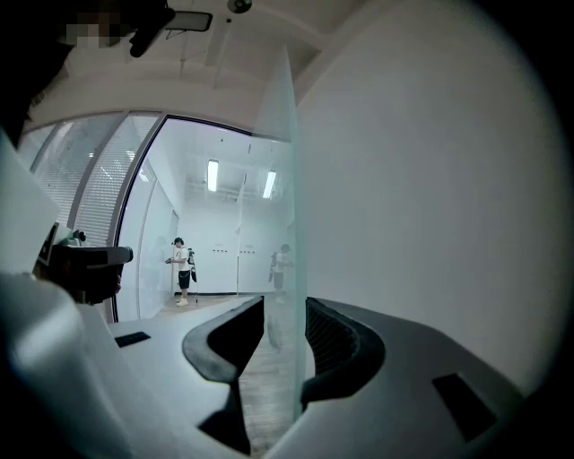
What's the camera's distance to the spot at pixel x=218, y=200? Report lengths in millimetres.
About 4310 millimetres.
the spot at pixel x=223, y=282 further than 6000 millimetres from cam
No.
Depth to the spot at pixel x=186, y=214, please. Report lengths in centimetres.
About 371.2 centimetres.
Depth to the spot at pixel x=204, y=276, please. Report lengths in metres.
About 3.694 metres.
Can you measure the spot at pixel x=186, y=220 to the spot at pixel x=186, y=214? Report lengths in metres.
About 0.174 metres.
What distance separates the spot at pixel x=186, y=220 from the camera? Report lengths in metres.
About 3.696 metres.
